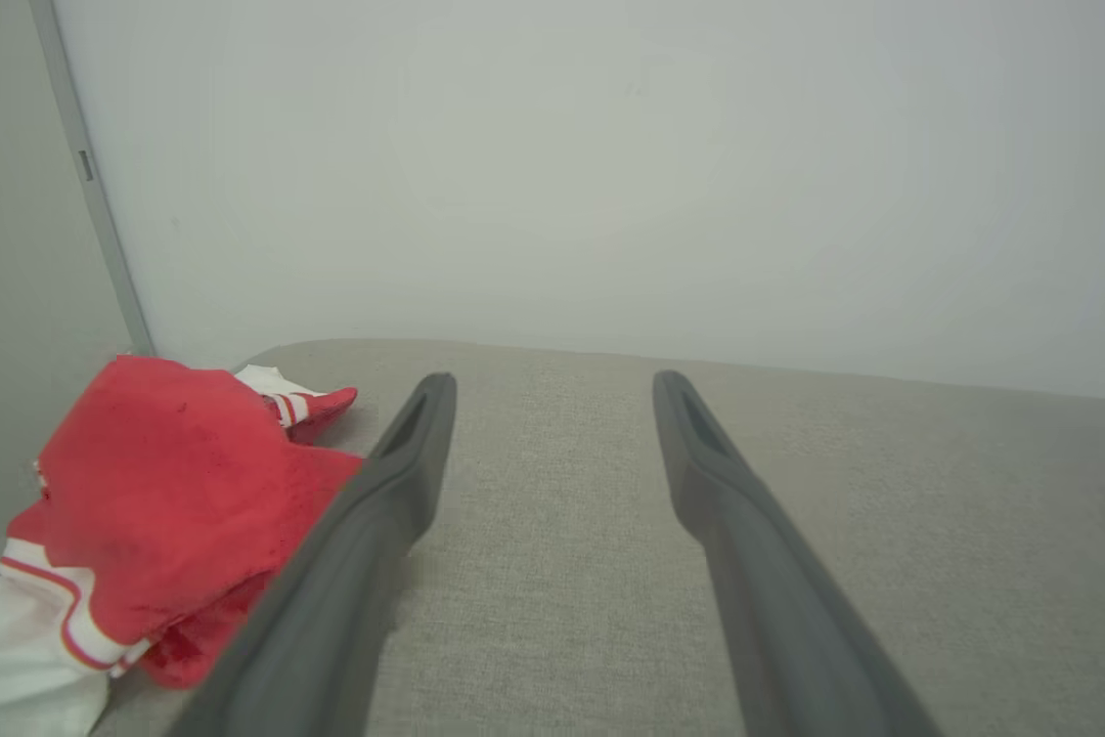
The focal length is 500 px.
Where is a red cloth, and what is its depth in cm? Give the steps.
Pixel: (181, 505)
Edge pixels: (63, 642), (251, 390)
Size in the image = √((251 - 63)² + (642 - 390)²) = 314 px
Physical size ≈ 11.9 cm
Distance from the camera = focal length × physical size / size in the image = 500 × 11.9 / 314 = 18.9 cm
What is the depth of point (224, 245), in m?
0.673
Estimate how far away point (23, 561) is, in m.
0.224
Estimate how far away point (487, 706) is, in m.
0.202
